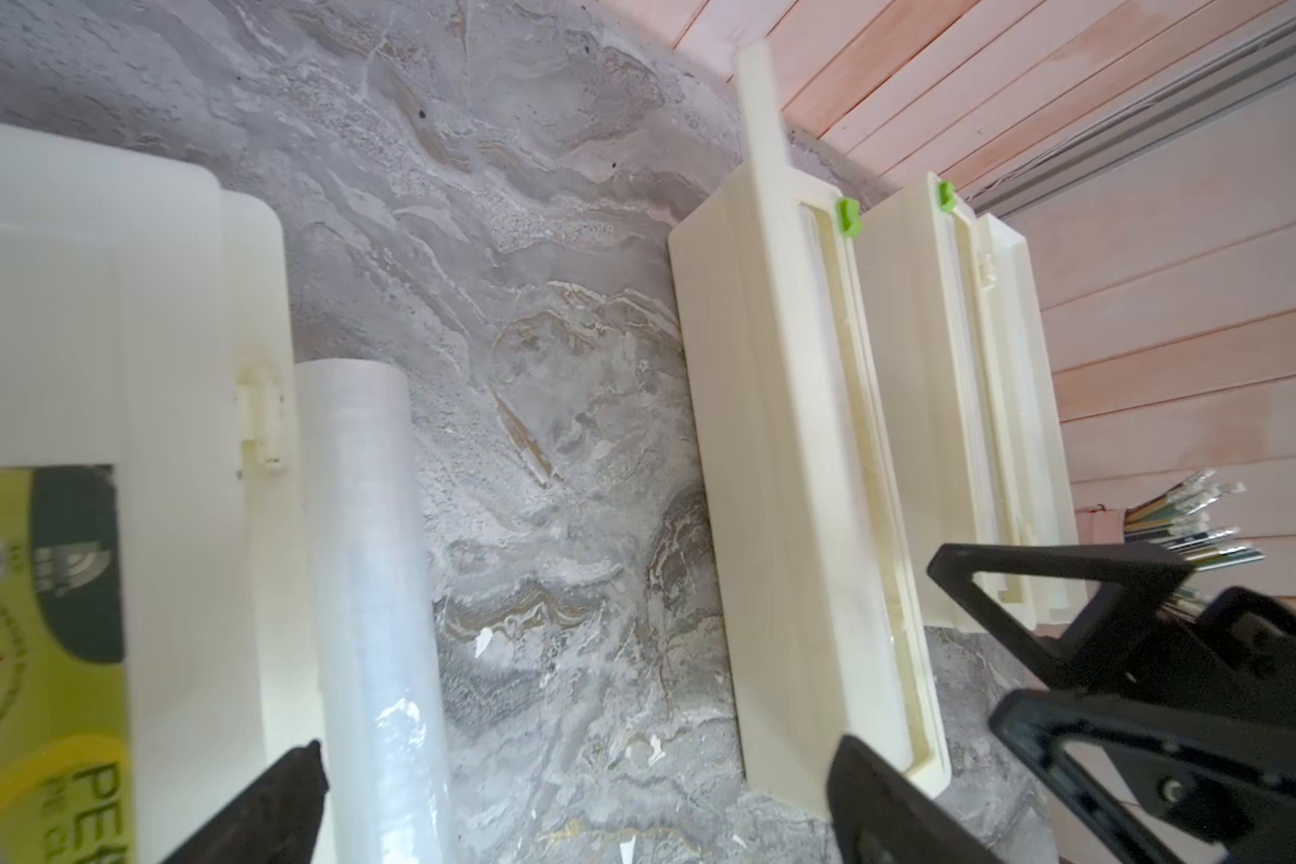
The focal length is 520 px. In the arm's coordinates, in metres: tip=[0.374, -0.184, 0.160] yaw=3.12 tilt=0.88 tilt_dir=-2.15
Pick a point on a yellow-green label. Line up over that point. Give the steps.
Yellow-green label: pixel (16, 653)
Spot straight below the gripper: (417, 692)
Error right in the image ≈ -0.090 m
Error up in the image ≈ 0.019 m
Image right, in the arm's axes = (cos(yaw), sin(yaw)) = (cos(3.12), sin(3.12)) = (-1.000, 0.022)
Image up, in the arm's axes = (-sin(yaw), cos(yaw)) = (-0.022, -1.000)
Move = error right × image right + error up × image up = -0.090 × (-1.000, 0.022) + 0.019 × (-0.022, -1.000) = (0.090, -0.021) m
New position = tip + move = (0.374, -0.184) + (0.090, -0.021) = (0.464, -0.205) m
Length of the move = √(0.090² + (-0.021)²) = 0.092 m
Already lined up (within 0.02 m)? 0.092 ≥ 0.02, so no
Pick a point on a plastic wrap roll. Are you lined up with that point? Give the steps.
Plastic wrap roll: pixel (364, 515)
Spot straight below the gripper: (417, 692)
Error right in the image ≈ -0.021 m
Error up in the image ≈ 0.057 m
Image right, in the arm's axes = (cos(yaw), sin(yaw)) = (cos(3.12), sin(3.12)) = (-1.000, 0.022)
Image up, in the arm's axes = (-sin(yaw), cos(yaw)) = (-0.022, -1.000)
Move = error right × image right + error up × image up = -0.021 × (-1.000, 0.022) + 0.057 × (-0.022, -1.000) = (0.020, -0.057) m
New position = tip + move = (0.374, -0.184) + (0.020, -0.057) = (0.394, -0.241) m
Length of the move = √(0.020² + (-0.057)²) = 0.060 m
Lined up (within 0.02 m)? 0.060 ≥ 0.02, so no
